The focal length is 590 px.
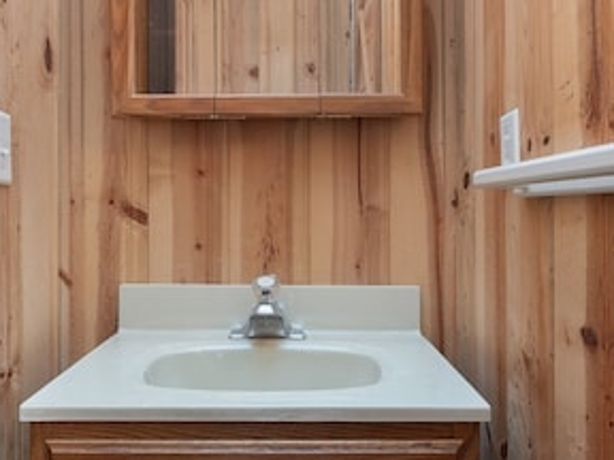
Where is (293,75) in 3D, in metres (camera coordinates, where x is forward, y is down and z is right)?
(1.23, -0.32, -0.03)

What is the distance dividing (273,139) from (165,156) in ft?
0.78

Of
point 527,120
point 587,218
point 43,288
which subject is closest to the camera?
point 587,218

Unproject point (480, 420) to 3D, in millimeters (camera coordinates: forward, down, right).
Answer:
(813, 260, 236)

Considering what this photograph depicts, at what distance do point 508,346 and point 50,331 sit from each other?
0.88 meters

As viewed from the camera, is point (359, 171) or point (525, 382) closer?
point (525, 382)

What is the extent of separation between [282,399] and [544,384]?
0.39 metres

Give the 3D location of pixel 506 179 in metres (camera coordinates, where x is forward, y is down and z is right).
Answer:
(0.75, -0.06, 0.25)

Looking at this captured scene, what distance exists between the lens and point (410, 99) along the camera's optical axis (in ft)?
3.99

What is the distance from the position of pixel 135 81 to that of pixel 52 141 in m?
0.21

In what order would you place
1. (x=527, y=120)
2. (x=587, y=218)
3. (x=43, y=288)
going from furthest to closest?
1. (x=43, y=288)
2. (x=527, y=120)
3. (x=587, y=218)

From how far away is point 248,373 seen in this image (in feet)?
3.83

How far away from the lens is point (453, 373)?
3.21ft

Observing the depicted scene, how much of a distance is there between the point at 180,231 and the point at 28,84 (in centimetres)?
41

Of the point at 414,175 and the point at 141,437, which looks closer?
the point at 141,437

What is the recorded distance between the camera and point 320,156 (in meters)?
1.28

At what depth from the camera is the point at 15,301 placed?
1.04 metres

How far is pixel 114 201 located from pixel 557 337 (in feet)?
2.96

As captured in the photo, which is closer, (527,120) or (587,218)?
(587,218)

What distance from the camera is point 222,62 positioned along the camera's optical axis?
1237 millimetres

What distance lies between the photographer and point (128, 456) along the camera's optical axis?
80cm

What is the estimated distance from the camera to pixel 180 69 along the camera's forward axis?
123 centimetres

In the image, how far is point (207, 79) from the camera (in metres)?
1.23
